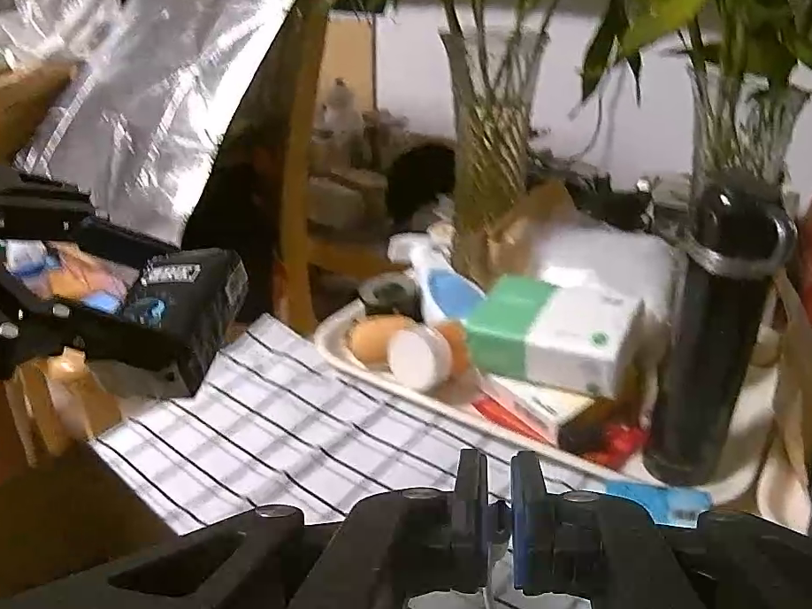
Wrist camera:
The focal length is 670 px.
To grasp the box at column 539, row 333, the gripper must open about 3.4 inches.
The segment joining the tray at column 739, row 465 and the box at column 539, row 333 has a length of 7.8 inches.
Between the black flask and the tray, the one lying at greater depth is the tray.
